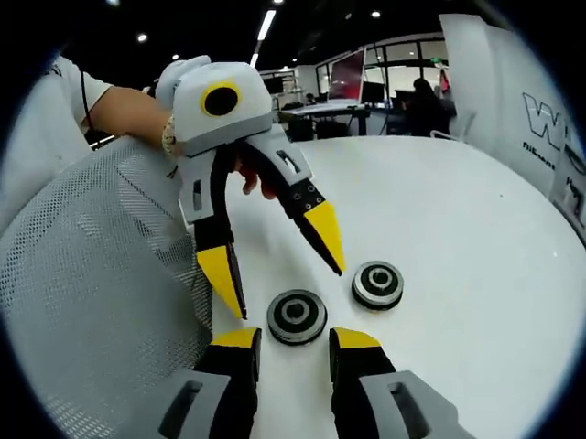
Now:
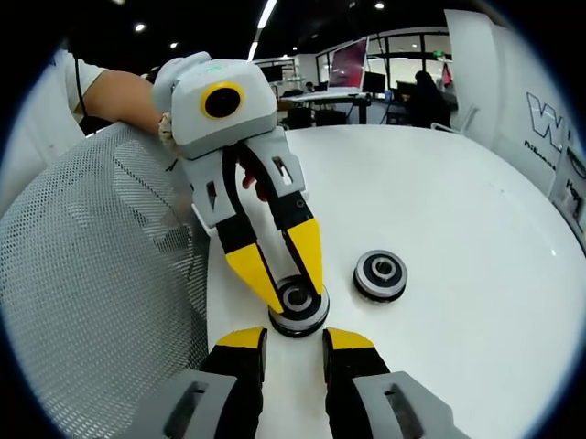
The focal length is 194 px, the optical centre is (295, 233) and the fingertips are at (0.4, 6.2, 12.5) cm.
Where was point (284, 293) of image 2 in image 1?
[282, 306]
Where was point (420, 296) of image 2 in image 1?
[419, 302]
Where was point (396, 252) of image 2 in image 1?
[392, 262]
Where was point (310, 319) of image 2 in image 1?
[307, 331]
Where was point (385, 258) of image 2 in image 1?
[381, 268]
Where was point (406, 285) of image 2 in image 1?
[403, 294]
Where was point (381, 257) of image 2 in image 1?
[377, 268]
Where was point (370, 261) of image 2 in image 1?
[367, 271]
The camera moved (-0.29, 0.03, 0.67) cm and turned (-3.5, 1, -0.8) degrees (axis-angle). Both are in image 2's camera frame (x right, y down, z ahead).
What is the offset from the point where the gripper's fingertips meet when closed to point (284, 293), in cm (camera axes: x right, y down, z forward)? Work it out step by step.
In image 1: (282, 306)
Lens distortion: small
Corrected for the turn = (282, 306) rotated by (3.5, -1, 0.8) degrees = (278, 293)
Shift in x = 278 − 284 = -6 px, too small to triangulate
Estimated depth ≈ 13.1 cm
Right of the camera ≈ -0.8 cm
Down from the camera ≈ 4.2 cm
From the fingertips = (right, down, depth) − fingertips = (-0.8, 4.2, 13.1) − (0.4, 6.2, 12.5) = (-1.2, -2.0, 0.6) cm
Between the fingers? no
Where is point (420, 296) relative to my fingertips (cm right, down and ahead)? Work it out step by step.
In image 1: (419, 302)
Lens distortion: too large to triangulate
Estimated depth ≈ 13.1 cm
Right of the camera ≈ 10.4 cm
Down from the camera ≈ 5.3 cm
From the fingertips = (right, down, depth) − fingertips = (10.4, 5.3, 13.1) − (0.4, 6.2, 12.5) = (10.0, -0.9, 0.6) cm
Between the fingers? no
